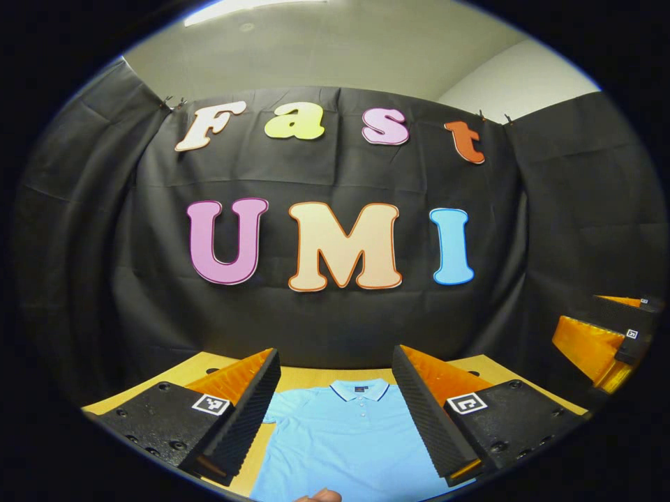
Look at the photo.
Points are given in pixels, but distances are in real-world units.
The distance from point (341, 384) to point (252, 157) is 86.5 cm.
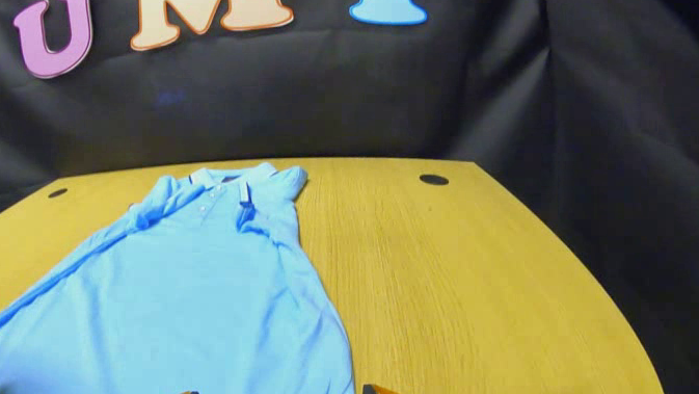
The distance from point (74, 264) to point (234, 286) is 22.5 cm.
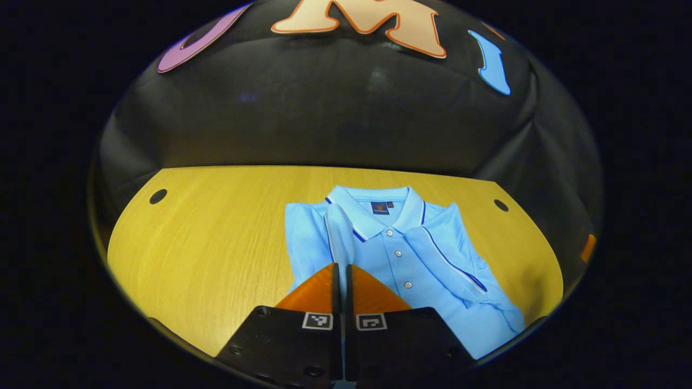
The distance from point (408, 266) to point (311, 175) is 23.6 cm.
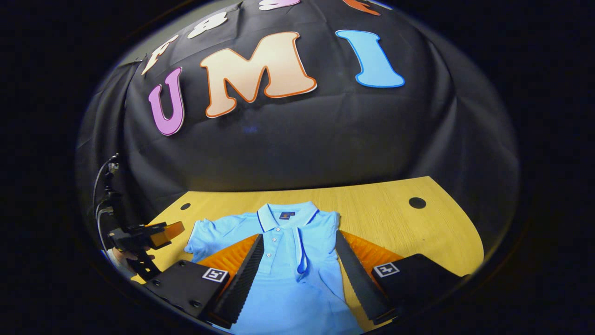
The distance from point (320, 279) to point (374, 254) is 16.9 cm.
